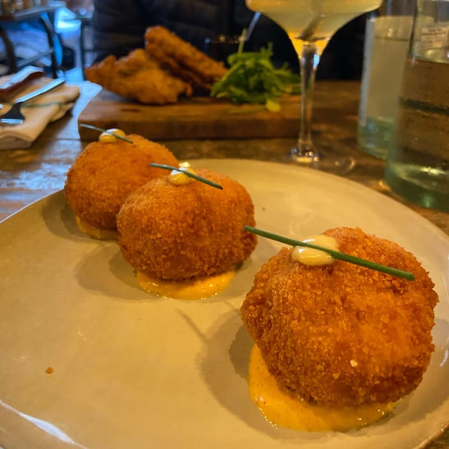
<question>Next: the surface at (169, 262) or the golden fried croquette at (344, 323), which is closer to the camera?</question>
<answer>golden fried croquette at (344, 323)</answer>
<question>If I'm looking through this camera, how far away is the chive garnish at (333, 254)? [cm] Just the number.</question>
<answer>20.9</answer>
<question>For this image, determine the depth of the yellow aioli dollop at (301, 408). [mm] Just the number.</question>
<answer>208</answer>
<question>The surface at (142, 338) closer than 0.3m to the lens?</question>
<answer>yes</answer>
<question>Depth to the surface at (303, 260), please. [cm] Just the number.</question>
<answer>21.6</answer>
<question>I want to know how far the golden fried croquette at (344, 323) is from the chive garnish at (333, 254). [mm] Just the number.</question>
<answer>21</answer>
